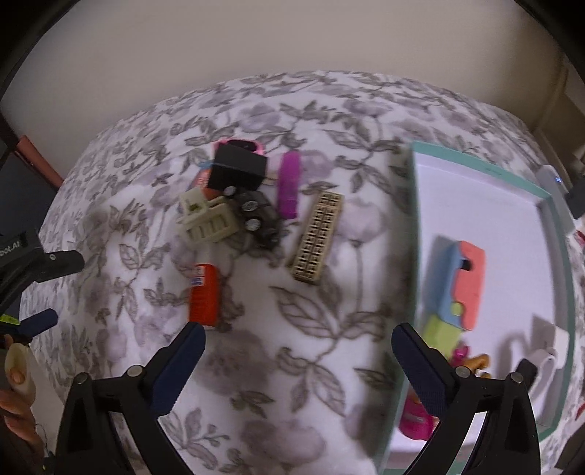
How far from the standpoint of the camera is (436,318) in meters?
0.135

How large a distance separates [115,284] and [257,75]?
1.457ft

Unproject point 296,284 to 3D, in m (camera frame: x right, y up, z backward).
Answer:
(0.000, -0.021, -0.177)

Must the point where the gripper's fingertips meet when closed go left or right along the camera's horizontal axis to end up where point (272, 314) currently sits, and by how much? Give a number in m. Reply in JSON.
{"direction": "left", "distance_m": 0.020}

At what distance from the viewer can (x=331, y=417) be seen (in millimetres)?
134

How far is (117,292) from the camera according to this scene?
19.8 centimetres

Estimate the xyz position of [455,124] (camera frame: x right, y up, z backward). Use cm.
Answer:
(23.4, 19.6, -22.7)

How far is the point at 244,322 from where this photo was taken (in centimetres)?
17.0

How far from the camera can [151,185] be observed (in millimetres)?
254

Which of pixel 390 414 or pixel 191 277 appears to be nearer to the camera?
pixel 390 414

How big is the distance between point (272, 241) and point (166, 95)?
549 mm

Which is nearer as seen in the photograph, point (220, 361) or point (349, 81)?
point (220, 361)

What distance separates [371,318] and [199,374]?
0.481 feet

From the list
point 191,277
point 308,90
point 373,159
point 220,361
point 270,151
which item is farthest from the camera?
point 308,90

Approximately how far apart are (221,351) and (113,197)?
0.303m

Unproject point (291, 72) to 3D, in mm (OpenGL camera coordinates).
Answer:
(-10, 356, -327)

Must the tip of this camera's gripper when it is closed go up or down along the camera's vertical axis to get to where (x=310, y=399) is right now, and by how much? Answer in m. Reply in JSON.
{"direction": "down", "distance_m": 0.068}

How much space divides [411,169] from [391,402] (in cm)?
20.0

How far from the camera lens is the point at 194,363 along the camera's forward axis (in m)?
0.090

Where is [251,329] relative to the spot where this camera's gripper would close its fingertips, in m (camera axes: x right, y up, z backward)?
(-0.036, -0.019, -0.039)

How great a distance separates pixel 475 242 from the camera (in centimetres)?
16.3

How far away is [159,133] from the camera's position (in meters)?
0.316

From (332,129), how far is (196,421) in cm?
33.7

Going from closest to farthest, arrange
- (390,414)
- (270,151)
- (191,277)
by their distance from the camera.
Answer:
1. (390,414)
2. (191,277)
3. (270,151)

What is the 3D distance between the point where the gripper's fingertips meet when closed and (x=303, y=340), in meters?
0.040

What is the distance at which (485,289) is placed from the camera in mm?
146
